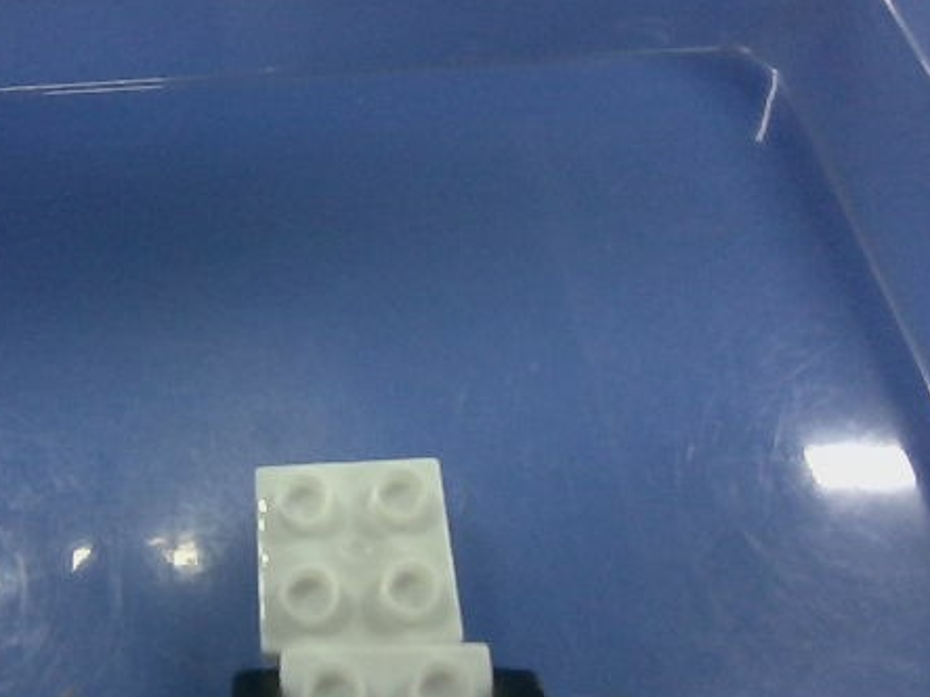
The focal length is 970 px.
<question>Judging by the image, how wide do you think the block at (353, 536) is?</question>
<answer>3.1 cm</answer>
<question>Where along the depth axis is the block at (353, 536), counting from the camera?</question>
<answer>15.9 cm</answer>
